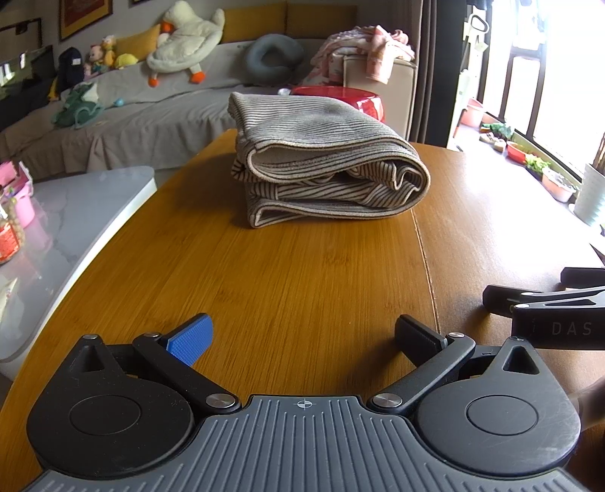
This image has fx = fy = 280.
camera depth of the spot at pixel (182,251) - 20 cm
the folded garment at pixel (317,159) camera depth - 21 cm
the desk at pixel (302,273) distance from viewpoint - 19 cm
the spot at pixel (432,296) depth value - 17 cm
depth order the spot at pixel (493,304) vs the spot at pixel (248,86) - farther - the spot at pixel (248,86)
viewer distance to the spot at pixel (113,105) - 133 cm
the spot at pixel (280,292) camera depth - 17 cm
